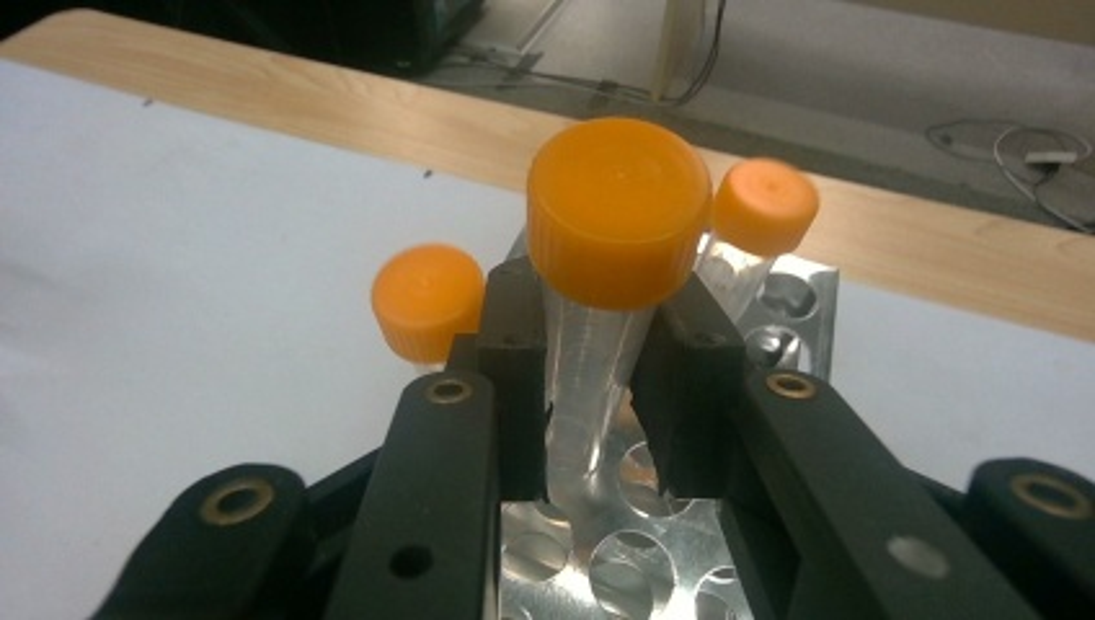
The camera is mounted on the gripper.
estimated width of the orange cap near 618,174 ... 0.7 inches
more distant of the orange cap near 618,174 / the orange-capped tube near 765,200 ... the orange-capped tube
